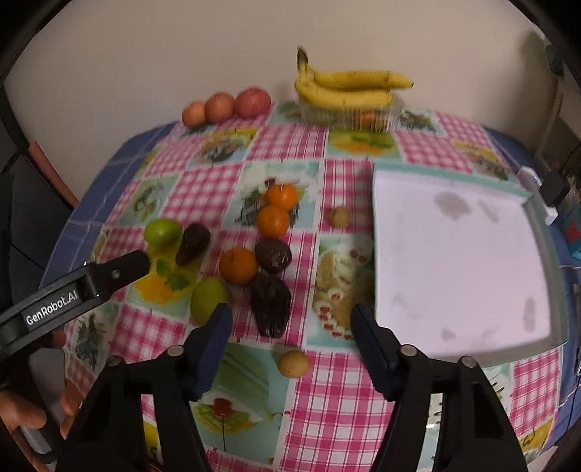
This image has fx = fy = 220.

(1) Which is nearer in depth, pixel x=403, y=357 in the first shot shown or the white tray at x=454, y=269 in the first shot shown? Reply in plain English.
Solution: From the camera's viewpoint, the closer of pixel x=403, y=357 in the first shot shown and the white tray at x=454, y=269 in the first shot shown is pixel x=403, y=357 in the first shot shown.
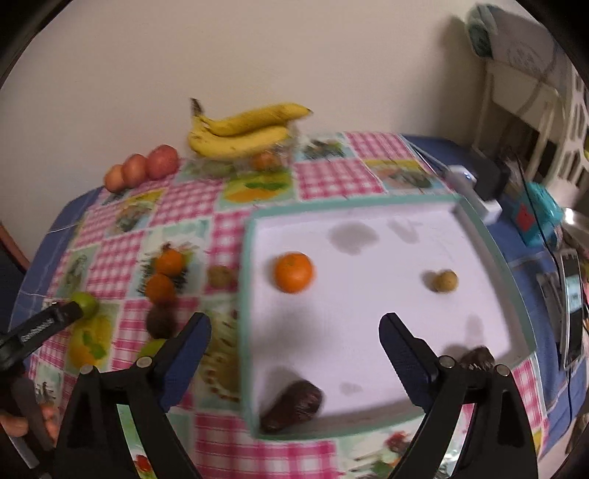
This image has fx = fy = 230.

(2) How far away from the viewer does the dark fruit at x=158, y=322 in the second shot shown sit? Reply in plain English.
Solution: Relative to the camera, the dark fruit at x=158, y=322 in the second shot shown sits at a depth of 18.9 cm.
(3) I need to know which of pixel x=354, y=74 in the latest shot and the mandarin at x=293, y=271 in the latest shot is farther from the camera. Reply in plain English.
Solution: Of pixel x=354, y=74 in the latest shot and the mandarin at x=293, y=271 in the latest shot, the more remote from the camera is pixel x=354, y=74 in the latest shot.
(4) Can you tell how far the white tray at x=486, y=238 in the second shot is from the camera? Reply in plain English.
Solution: The distance between the lens and the white tray at x=486, y=238 in the second shot is 21.1 cm.
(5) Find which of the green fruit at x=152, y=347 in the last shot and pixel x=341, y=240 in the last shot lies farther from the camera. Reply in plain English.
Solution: Depth comparison of the green fruit at x=152, y=347 in the last shot and pixel x=341, y=240 in the last shot: the farther is pixel x=341, y=240 in the last shot.
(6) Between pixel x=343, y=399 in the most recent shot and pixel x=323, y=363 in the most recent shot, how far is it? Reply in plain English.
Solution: A straight line from pixel x=323, y=363 in the most recent shot to pixel x=343, y=399 in the most recent shot would be 3.7 cm long.
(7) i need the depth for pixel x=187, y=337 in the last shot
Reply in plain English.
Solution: The depth of pixel x=187, y=337 in the last shot is 8.3 cm.
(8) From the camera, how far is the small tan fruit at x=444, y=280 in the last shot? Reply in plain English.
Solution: The small tan fruit at x=444, y=280 in the last shot sits 18.8 cm from the camera.
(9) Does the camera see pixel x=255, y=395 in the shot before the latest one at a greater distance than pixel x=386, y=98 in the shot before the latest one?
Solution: no
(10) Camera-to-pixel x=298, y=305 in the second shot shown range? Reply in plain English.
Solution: The range from the camera to pixel x=298, y=305 in the second shot shown is 21.4 cm.
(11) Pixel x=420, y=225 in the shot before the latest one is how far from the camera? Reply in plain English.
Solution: Relative to the camera, pixel x=420, y=225 in the shot before the latest one sits at a depth of 22.4 cm.
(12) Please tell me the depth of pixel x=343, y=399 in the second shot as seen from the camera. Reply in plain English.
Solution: The range from the camera to pixel x=343, y=399 in the second shot is 15.7 cm.
